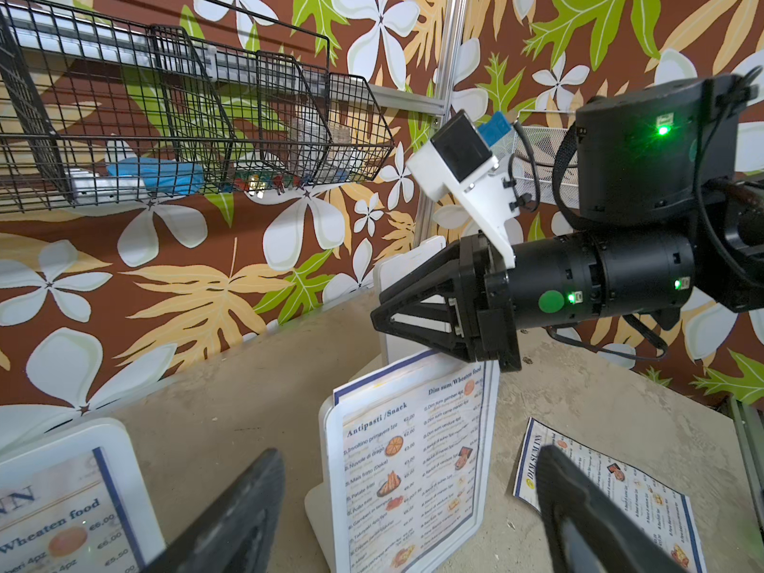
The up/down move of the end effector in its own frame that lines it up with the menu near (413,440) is 13 cm down.
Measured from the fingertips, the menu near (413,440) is 17 cm away.
